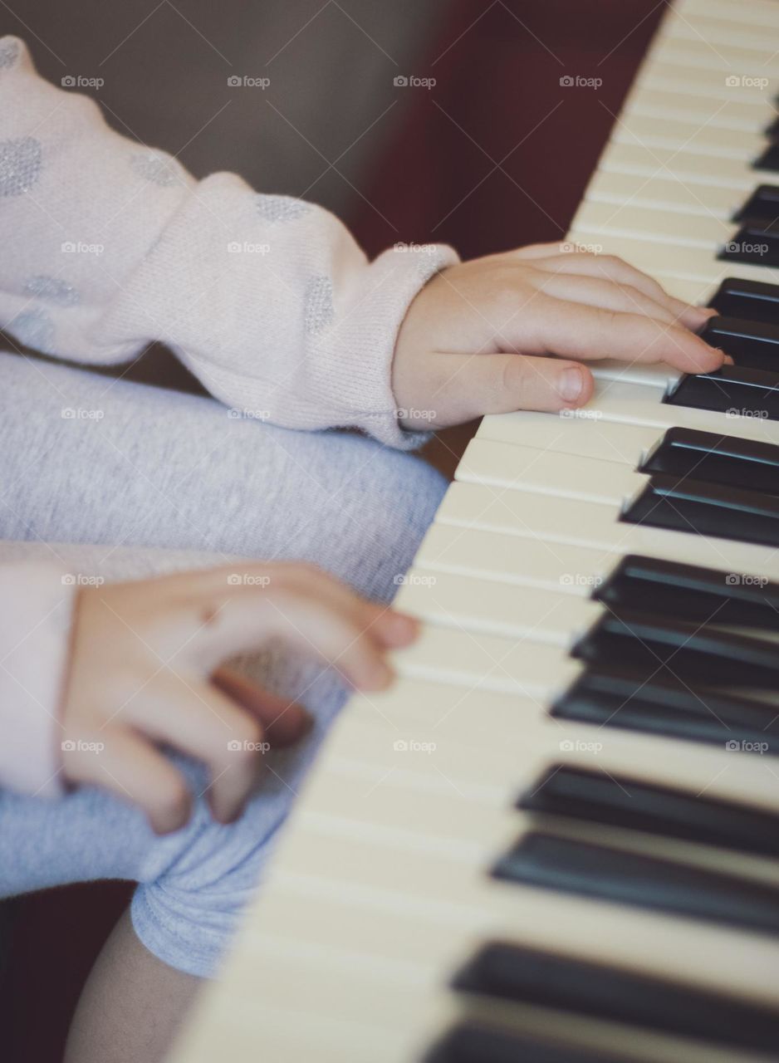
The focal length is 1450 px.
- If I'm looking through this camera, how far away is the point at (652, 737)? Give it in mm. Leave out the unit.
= 330
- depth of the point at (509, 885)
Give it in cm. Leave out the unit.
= 30.4
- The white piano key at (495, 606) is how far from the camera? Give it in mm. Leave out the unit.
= 353
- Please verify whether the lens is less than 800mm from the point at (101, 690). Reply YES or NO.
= YES
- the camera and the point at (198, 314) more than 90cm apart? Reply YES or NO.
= NO
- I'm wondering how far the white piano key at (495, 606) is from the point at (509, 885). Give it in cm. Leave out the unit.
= 7.4
